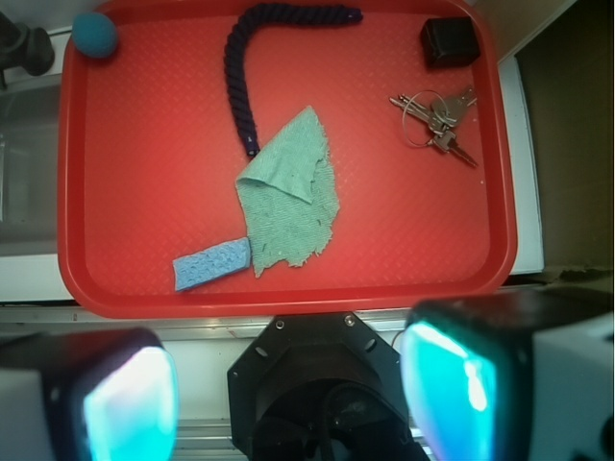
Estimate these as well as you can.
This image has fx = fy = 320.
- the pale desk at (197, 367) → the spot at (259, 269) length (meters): 0.11
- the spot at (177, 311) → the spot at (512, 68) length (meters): 0.40
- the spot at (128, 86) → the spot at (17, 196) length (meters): 0.16
